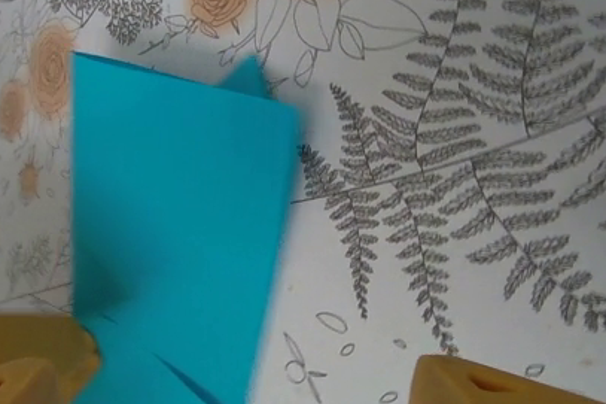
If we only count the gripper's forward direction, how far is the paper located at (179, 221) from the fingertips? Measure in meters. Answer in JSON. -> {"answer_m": 0.098}
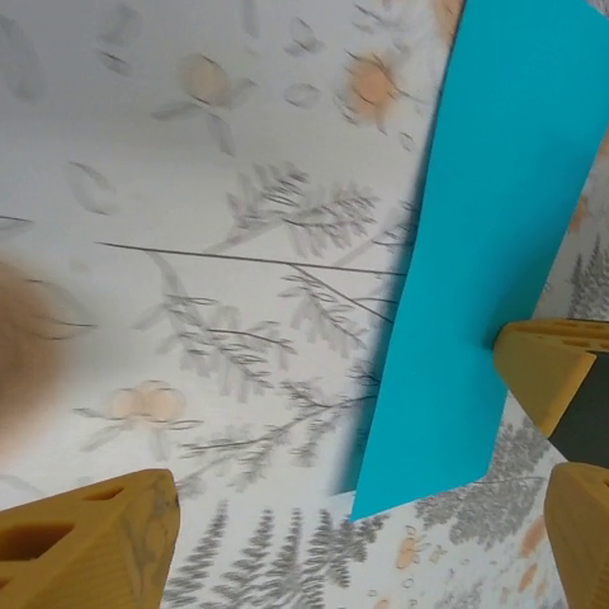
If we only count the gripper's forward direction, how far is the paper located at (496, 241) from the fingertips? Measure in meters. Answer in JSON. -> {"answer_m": 0.117}
